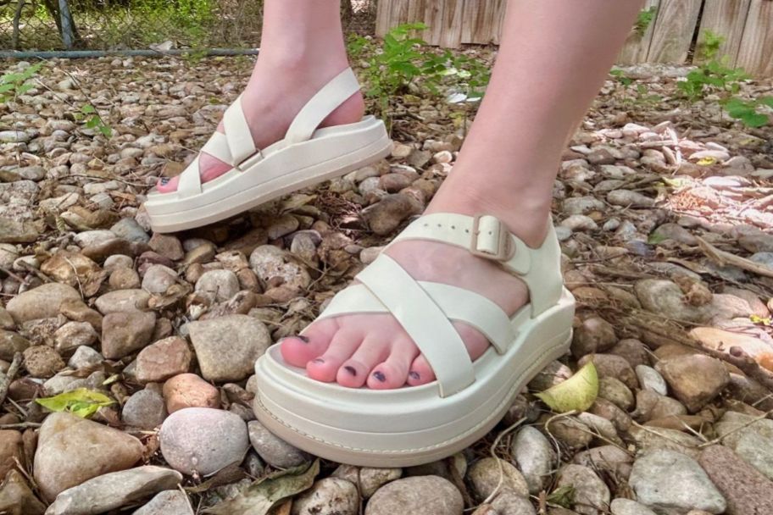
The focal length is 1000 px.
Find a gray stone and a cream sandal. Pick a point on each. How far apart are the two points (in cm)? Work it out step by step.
Gray stone: pixel (202, 440), depth ≈ 59.5 cm
Cream sandal: pixel (439, 343), depth ≈ 60.3 cm
Gap across the image ≈ 15.3 cm
Depth gap = 60.3 - 59.5 = 0.8 cm
Total distance = sqrt(gap across the image^2 + depth gap^2) = sqrt(15.3^2 + 0.8^2) = 15.3 cm
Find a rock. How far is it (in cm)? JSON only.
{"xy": [72, 456], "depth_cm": 57.0}
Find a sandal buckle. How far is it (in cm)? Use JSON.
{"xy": [491, 239], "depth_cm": 63.5}
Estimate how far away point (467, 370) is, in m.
0.60
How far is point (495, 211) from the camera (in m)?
0.65
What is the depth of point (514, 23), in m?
0.62
